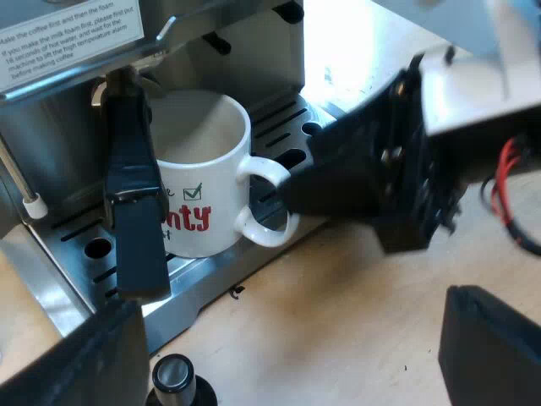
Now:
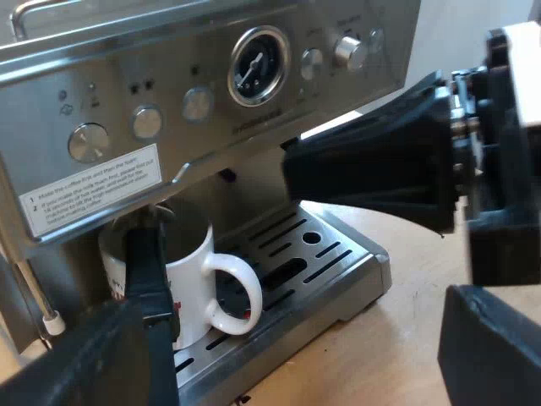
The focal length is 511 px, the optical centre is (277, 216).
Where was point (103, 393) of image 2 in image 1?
on the gripper
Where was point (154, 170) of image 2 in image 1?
[134, 21]
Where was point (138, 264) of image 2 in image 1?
[121, 134]
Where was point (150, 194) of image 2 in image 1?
[131, 53]
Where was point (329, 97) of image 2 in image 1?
out of view
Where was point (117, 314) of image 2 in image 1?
on the gripper
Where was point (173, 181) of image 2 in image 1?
[157, 38]
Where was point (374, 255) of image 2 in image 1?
hidden
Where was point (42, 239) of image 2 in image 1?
[7, 97]
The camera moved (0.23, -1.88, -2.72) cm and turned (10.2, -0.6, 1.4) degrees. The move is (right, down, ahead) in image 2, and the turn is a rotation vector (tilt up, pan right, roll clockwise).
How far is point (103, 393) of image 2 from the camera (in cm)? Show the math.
Match in image 1: it moves with the camera, so can't triangulate
Depth by eye ≈ 9.4 cm
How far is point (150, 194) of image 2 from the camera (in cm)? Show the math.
Match in image 1: (131, 53)
Lens distortion: small
Without the rotation = (131, 53) rotated by (-10.2, 0.6, -1.4) degrees = (140, 152)
Shift in y = 152 - 194 = -42 px
Pixels from centre = 152 - 216 = -64 px
Depth = (focal length * move down - pixels from centre * move ahead) / shift = (511 * (-1.88) - (-64) * (-2.72)) / (-42) = (-960.68 - 174.08) / (-42) = -1134.76 / (-42) = 27.0 cm
